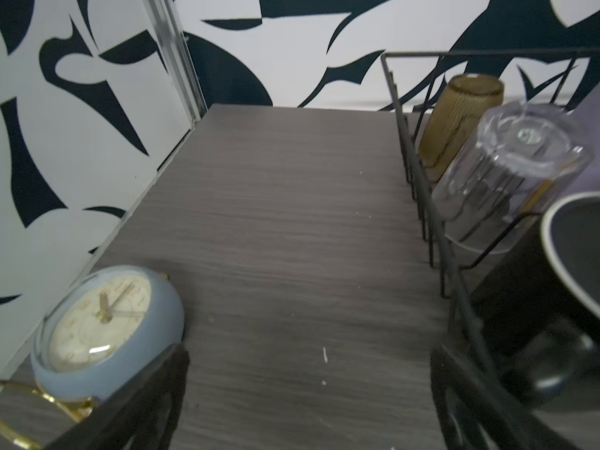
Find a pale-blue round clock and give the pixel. (107,332)
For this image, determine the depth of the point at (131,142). 15.2 in.
